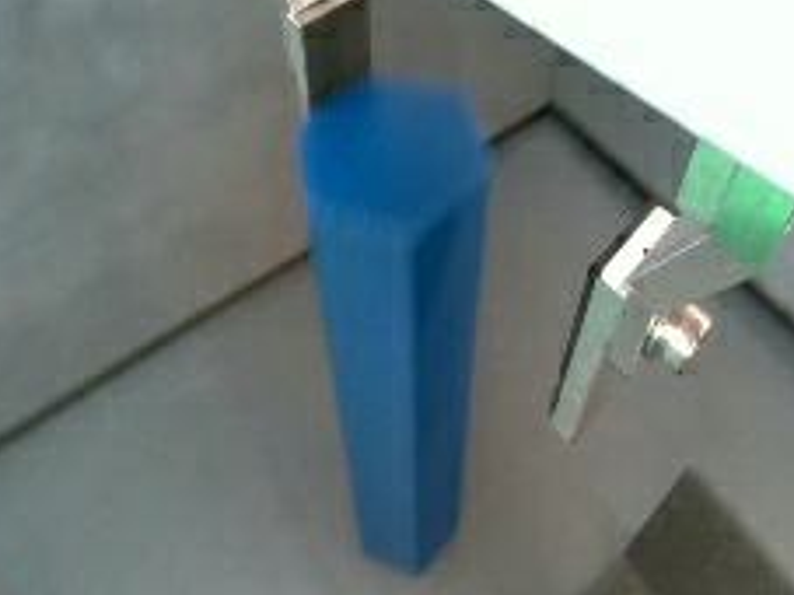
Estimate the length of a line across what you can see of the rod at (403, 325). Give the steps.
Physical span ≈ 4.2 cm
Opposite edges: (327, 325), (473, 325)
Span in the image = 473 - 327 = 146 px
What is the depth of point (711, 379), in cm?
28.4
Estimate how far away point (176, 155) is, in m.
0.292
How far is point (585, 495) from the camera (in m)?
0.256
